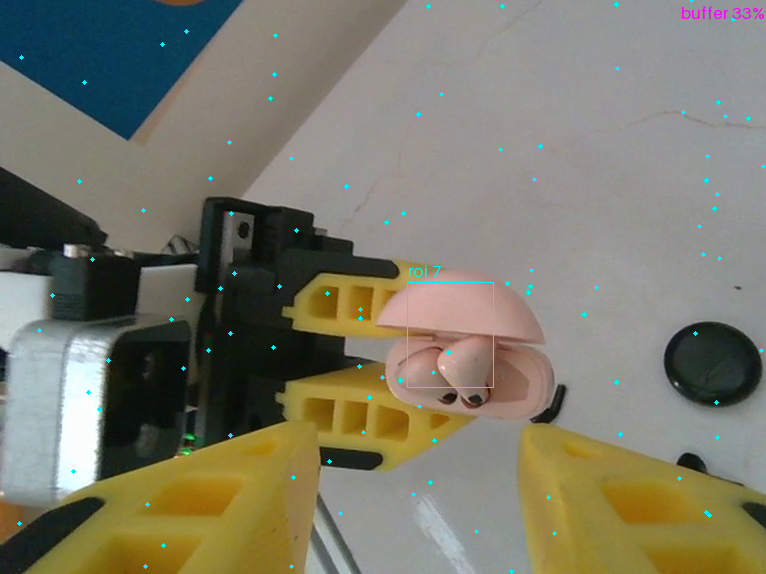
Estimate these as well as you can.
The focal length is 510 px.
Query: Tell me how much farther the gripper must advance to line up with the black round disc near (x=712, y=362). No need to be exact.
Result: around 164 millimetres
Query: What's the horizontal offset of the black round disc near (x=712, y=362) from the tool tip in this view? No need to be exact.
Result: right 168 millimetres
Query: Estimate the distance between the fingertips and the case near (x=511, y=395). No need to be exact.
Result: around 34 millimetres
